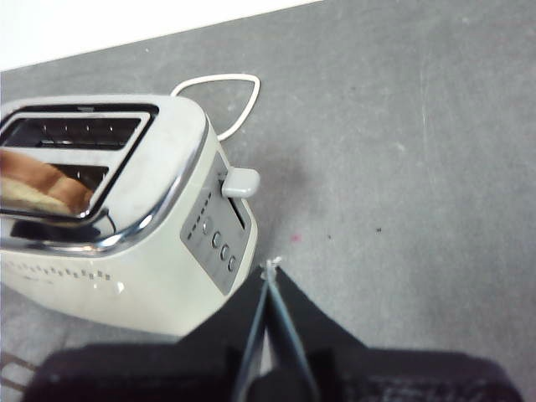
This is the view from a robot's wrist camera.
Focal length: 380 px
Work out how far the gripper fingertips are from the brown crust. 0.206 m
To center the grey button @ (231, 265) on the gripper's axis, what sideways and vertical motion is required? 0.038 m left; 0.104 m down
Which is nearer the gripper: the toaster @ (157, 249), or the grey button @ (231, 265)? The toaster
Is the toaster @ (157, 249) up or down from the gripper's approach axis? Down
